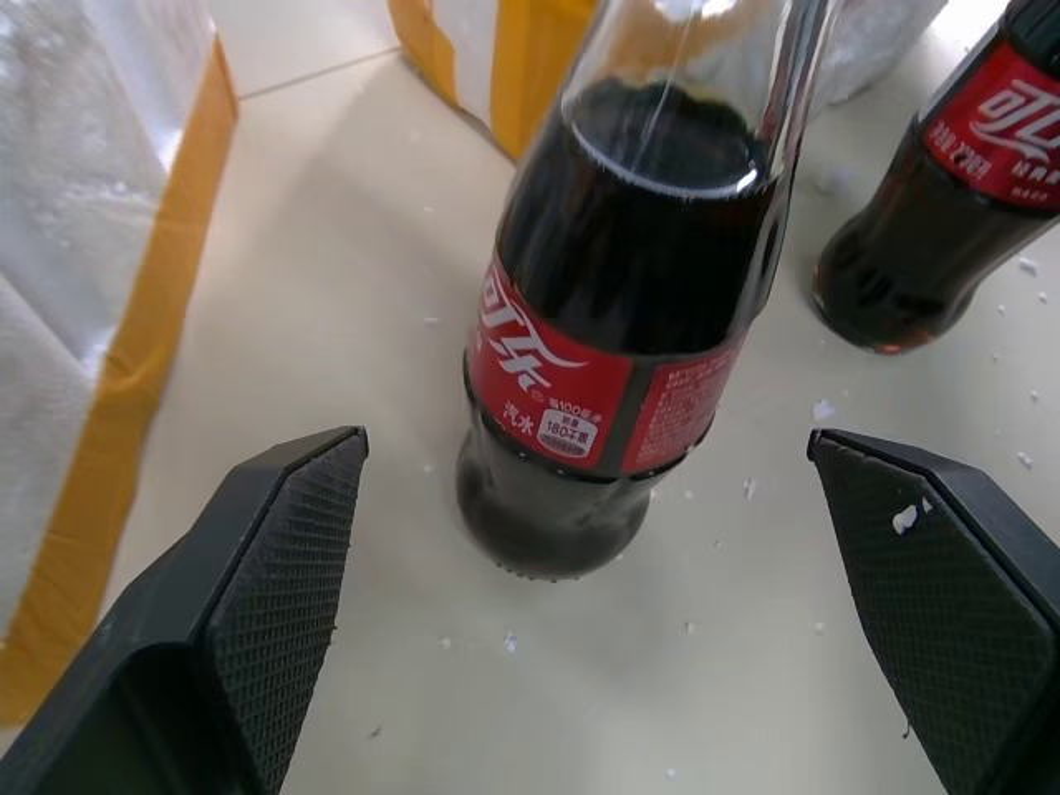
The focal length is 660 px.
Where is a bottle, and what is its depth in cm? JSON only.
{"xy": [626, 282], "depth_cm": 10.1}
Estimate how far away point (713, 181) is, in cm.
9.4
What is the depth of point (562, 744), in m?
0.167
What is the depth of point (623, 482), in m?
0.135
